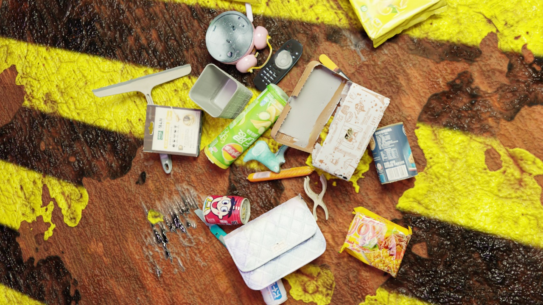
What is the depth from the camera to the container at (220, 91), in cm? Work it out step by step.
Edges: (197, 79), (243, 110)
Actual size across the line of sight ≈ 12.3 cm
Size in the image = √((243 − 197)² + (110 − 79)²) = 55 px
Focal length ≈ 390 px
Distance = focal length × actual size / size in the image = 390 × 12.3 / 55 = 87.2 cm
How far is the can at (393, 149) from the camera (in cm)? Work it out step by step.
Edges: (383, 126), (400, 180)
Actual size across the line of sight ≈ 11.3 cm
Size in the image = √((400 − 383)² + (180 − 126)²) = 57 px
Distance = focal length × actual size / size in the image = 390 × 11.3 / 57 = 77.3 cm
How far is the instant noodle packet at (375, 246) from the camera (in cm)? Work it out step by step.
Edges: (348, 229), (404, 252)
Actual size across the line of sight ≈ 12.7 cm
Size in the image = √((404 − 348)² + (252 − 229)²) = 61 px
Distance = focal length × actual size / size in the image = 390 × 12.7 / 61 = 81.2 cm
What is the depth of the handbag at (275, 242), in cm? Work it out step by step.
Edges: (236, 267), (316, 222)
Actual size across the line of sight ≈ 19.2 cm
Size in the image = √((316 − 236)² + (267 − 222)²) = 92 px
Distance = focal length × actual size / size in the image = 390 × 19.2 / 92 = 81.4 cm
